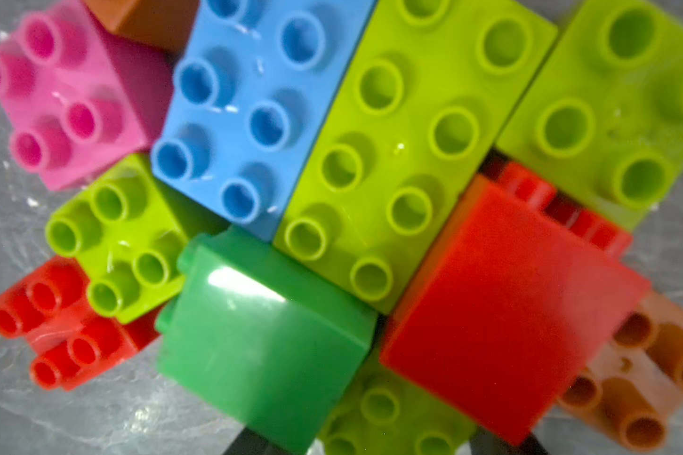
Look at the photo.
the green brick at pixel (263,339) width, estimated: 4 cm.
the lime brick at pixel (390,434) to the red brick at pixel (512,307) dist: 4 cm.
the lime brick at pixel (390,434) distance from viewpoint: 7 cm.
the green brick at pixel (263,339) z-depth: 6 cm.
